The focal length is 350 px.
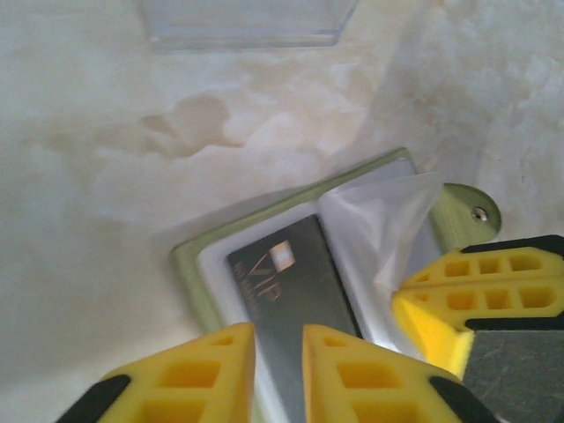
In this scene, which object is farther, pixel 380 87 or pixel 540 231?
pixel 540 231

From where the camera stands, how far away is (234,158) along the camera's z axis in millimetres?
163

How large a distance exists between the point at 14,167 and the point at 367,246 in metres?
0.155

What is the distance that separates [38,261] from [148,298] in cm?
4.1

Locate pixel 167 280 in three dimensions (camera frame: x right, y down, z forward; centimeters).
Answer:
(-4.5, 2.7, 14.3)

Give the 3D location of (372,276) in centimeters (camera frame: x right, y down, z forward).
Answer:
(4.9, 3.2, 17.8)

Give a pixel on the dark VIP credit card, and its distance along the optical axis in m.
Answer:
[292,291], 0.157 m

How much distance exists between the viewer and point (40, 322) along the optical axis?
121 millimetres

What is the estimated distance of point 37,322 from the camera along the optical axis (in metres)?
0.121

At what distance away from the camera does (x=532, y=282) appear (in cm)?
12.3

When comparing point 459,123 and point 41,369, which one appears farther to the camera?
point 459,123

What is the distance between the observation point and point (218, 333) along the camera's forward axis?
0.083 meters

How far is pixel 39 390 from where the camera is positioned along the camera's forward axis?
119 millimetres

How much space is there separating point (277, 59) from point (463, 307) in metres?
0.145

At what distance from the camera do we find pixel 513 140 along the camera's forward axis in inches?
10.98

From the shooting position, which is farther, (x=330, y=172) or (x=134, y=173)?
(x=330, y=172)

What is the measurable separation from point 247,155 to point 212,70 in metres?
0.042

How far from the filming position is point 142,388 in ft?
0.197
